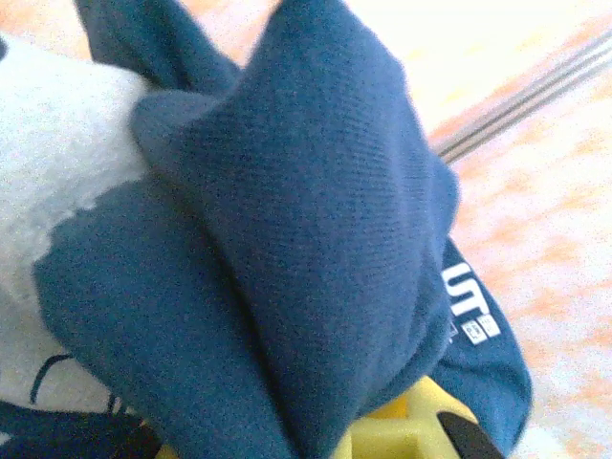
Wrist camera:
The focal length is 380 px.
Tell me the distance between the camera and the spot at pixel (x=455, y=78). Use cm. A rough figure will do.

Its depth is about 60 centimeters.

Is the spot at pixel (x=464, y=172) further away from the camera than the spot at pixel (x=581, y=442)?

yes

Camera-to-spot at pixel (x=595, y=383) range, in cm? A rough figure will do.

Maybe 57 centimeters.

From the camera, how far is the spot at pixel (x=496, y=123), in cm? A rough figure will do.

I'd estimate 70 centimeters.

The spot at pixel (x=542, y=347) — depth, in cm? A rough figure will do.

62 centimeters, roughly.

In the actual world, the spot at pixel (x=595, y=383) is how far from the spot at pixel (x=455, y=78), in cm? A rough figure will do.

Straight line: 52 centimeters.

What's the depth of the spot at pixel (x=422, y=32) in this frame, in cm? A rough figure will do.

The spot at pixel (x=422, y=32) sits about 51 centimeters away.

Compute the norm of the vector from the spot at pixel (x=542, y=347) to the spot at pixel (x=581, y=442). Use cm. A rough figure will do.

Roughly 14 centimeters.

